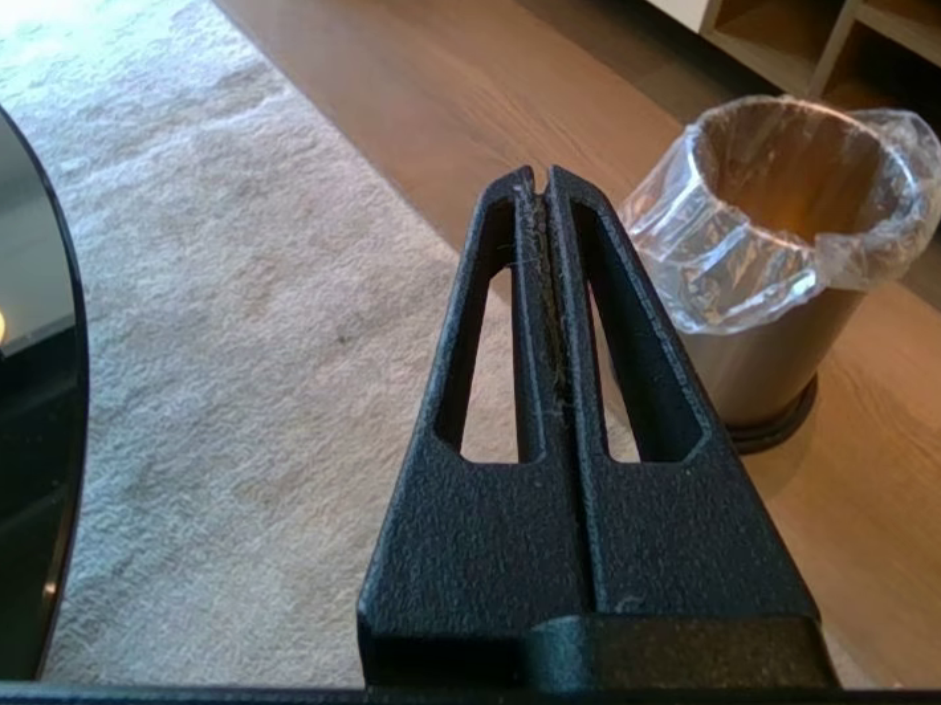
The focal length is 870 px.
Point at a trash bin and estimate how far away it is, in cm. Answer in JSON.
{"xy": [779, 272], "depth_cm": 66.5}
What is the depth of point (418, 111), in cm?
124.8
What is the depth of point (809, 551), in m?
0.836
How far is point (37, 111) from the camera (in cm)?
119.5
